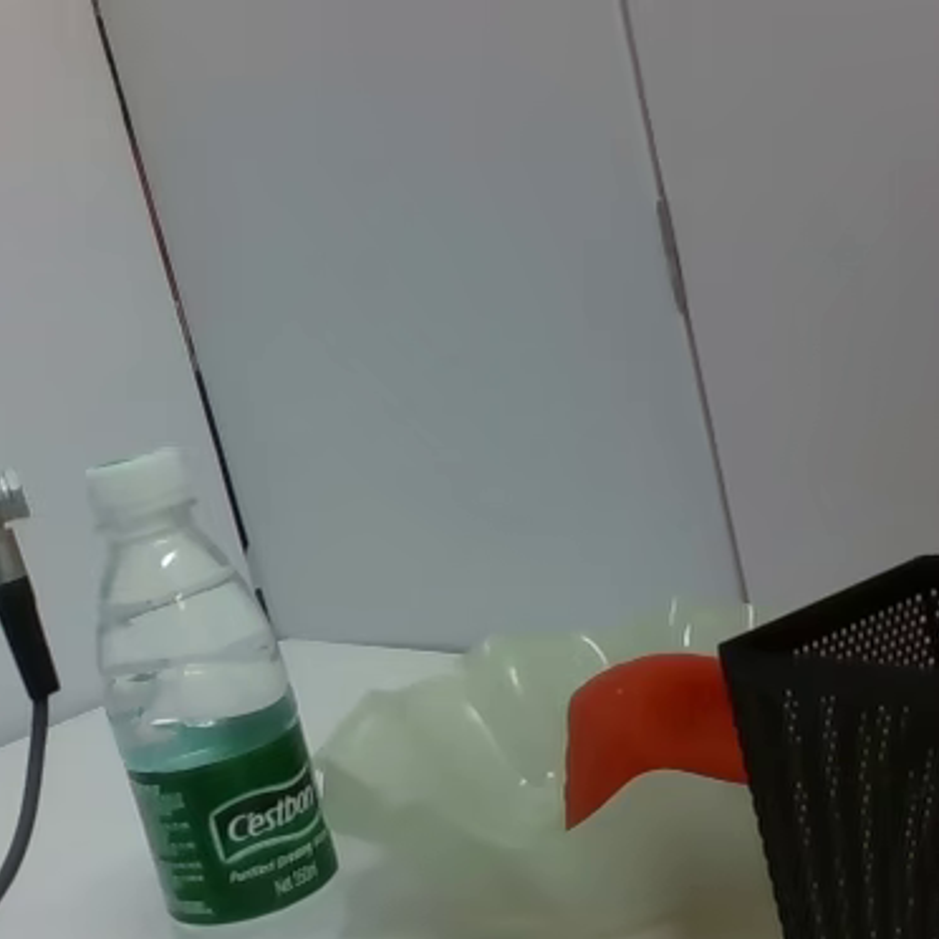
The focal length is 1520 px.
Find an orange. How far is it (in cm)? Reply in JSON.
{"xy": [647, 723], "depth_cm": 47.3}
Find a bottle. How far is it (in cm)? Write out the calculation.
Position in the image: (215, 761)
Endpoints: (119, 750), (293, 696)
Size in pixels = sqrt((293 - 119)**2 + (750 - 696)**2) = 182 px
True size ~ 5.8 cm
Depth = focal length * true size / size in pixels = 1520 * 5.8 / 182 = 48.4 cm
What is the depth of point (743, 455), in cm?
65.0
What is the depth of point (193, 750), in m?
0.48
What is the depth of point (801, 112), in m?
0.57
